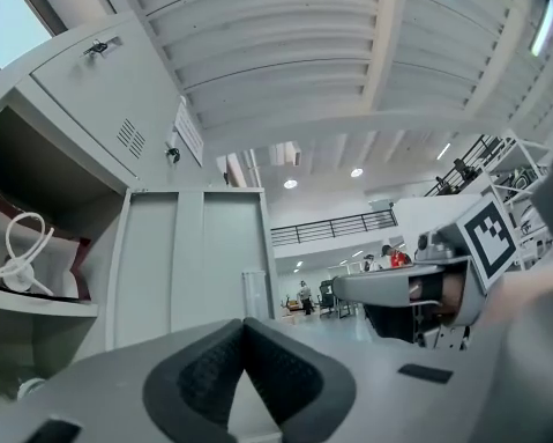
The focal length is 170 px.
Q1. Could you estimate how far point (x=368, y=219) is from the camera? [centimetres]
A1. roughly 705.9 centimetres

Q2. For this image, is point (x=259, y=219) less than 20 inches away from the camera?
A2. yes

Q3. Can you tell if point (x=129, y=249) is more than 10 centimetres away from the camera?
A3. yes

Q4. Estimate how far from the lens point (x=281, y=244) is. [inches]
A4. roughly 270.3 inches

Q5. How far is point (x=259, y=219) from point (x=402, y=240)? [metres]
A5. roughly 8.329 metres

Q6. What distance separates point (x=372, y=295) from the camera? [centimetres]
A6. roughly 14.1 centimetres

